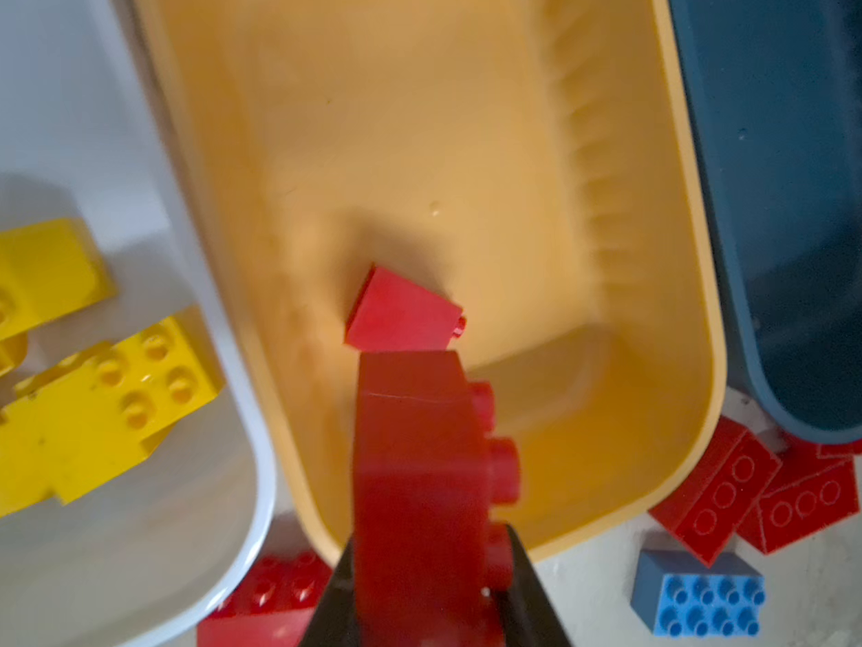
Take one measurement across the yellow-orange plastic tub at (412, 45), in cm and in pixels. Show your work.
Actual span: about 16.8 cm
Edges: (205, 244), (694, 153)
Span in the image = sqrt((694 - 205)^2 + (244 - 153)^2) = 497 px
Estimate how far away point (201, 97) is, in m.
0.145
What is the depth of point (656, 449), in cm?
18.3
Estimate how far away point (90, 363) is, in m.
0.155
